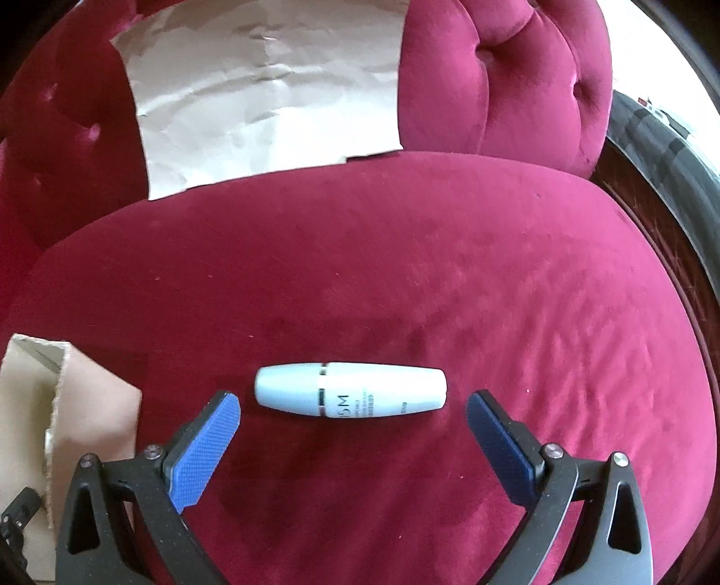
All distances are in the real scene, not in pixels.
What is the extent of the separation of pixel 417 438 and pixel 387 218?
15.8 centimetres

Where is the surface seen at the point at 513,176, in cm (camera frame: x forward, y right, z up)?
(25.4, 18.2, 15.6)

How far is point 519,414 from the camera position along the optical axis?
0.130 metres

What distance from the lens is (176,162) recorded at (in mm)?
243

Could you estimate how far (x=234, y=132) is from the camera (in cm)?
24.1

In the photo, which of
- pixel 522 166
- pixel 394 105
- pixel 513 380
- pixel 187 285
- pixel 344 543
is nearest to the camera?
pixel 344 543

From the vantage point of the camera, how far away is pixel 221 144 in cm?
24.5

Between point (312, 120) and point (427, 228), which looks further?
point (312, 120)

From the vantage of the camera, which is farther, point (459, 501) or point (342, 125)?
point (342, 125)

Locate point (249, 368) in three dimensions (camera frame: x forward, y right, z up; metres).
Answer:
(0.147, -0.060, -0.032)

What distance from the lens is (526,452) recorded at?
6.4 centimetres

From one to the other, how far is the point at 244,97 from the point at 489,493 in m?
0.393

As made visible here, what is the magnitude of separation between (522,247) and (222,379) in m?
0.236

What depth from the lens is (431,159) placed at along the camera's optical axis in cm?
26.4

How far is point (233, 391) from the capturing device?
5.49 inches

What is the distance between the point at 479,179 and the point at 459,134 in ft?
0.302

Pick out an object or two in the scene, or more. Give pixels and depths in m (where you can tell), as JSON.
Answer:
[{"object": "white tube", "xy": [351, 389], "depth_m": 0.119}, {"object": "box", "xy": [95, 401]}]

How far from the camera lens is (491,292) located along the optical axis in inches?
6.69
